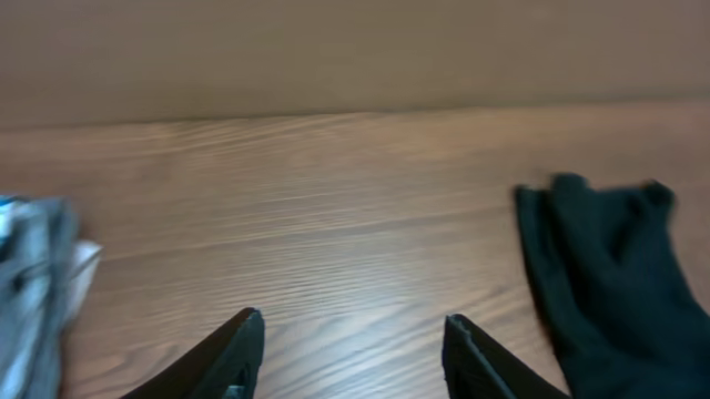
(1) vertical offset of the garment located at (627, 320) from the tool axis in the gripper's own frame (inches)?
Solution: 8.0 down
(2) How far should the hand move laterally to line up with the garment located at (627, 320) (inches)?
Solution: 11.0 right
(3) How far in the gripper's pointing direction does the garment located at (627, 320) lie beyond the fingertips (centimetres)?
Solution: 20.6
